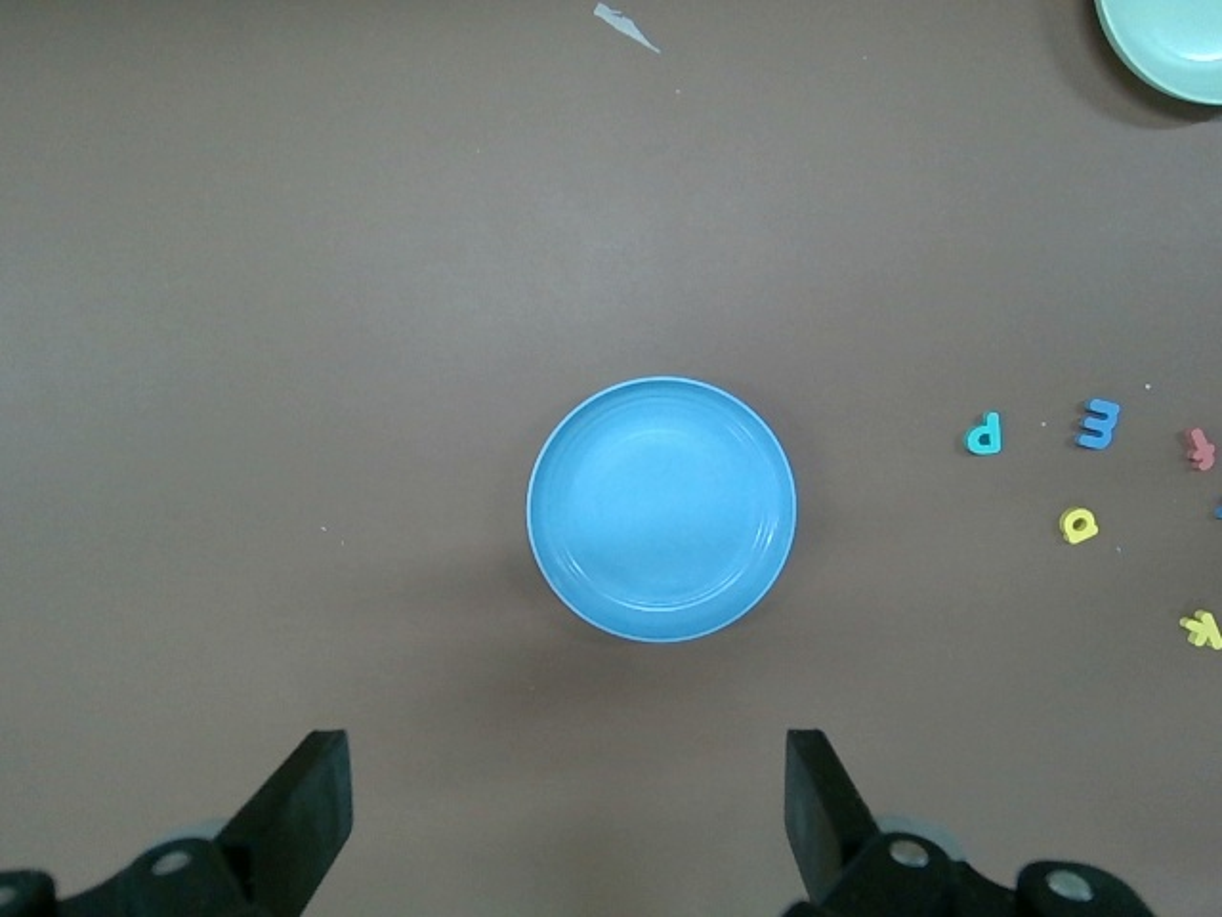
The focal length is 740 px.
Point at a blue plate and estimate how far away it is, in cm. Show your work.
Position in the image: (663, 497)
Edge pixels: (567, 604), (756, 415)
Size in the image = √((756 − 567)² + (604 − 415)²) = 267 px
Physical size ≈ 19.7 cm
Depth = focal length × physical size ÷ size in the image = 740 × 19.7 ÷ 267 = 54.6 cm
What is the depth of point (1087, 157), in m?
0.54
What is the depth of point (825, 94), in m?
0.53
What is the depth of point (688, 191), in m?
0.54
